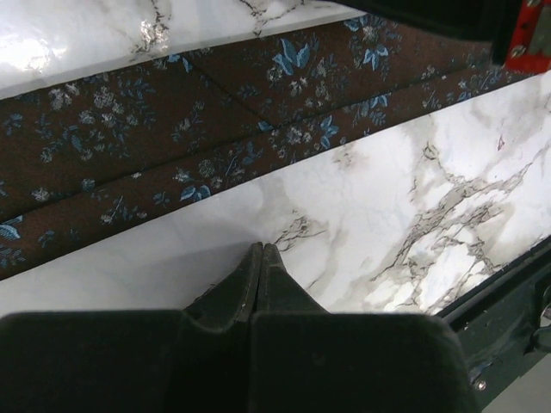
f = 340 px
The range from the camera to pixel (x=420, y=246) is 8.3 inches.
The depth gap between pixel (x=120, y=284) and the farther pixel (x=442, y=200) is 3.1 inches.
Of pixel (x=492, y=315) and pixel (x=261, y=43), the one nearer the lens is pixel (x=261, y=43).
From where the picture was taken, pixel (x=109, y=37) is about 4.1 inches away.
Pixel (x=97, y=141) appears at a camera distance of 4.0 inches.
